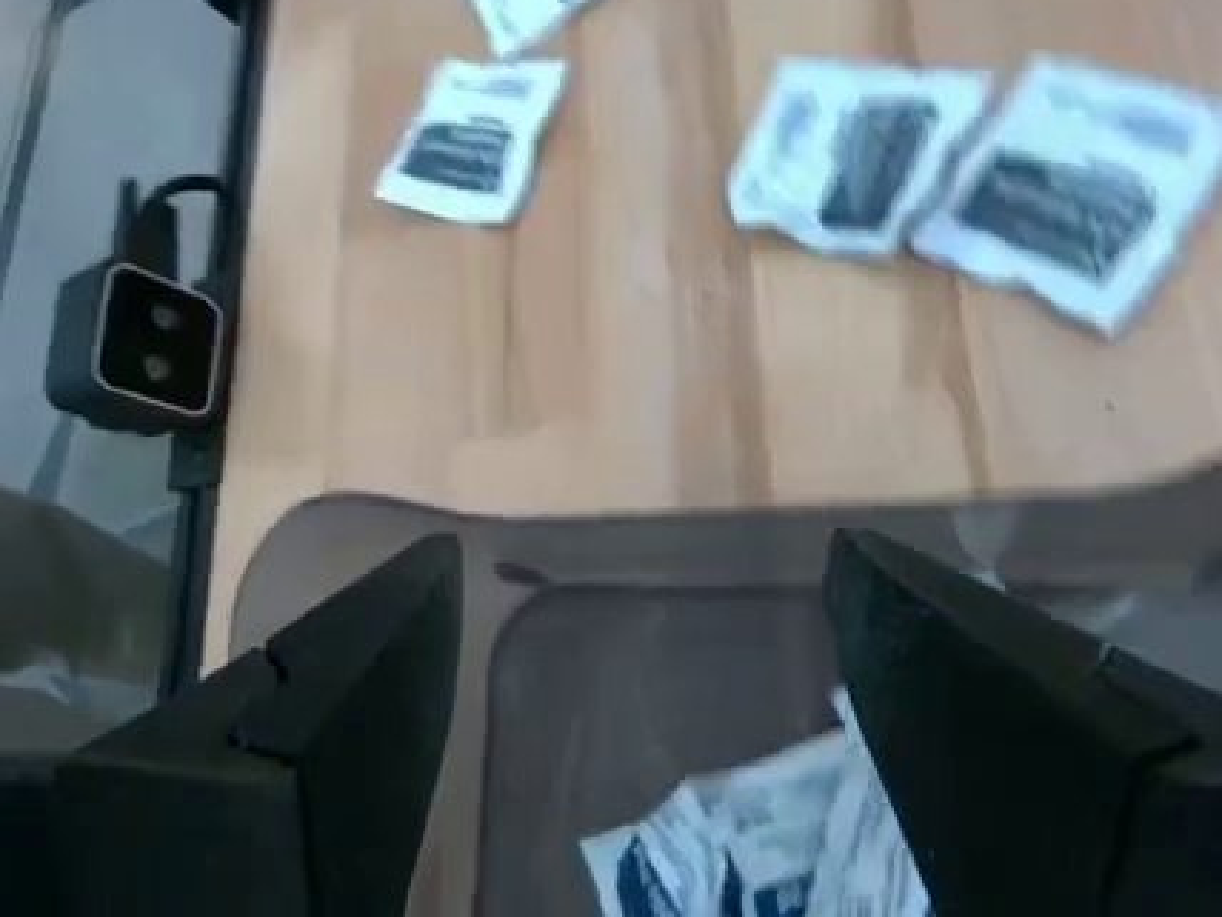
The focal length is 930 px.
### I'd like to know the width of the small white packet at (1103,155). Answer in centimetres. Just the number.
4.9

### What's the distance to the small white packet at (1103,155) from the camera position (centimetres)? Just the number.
20.2

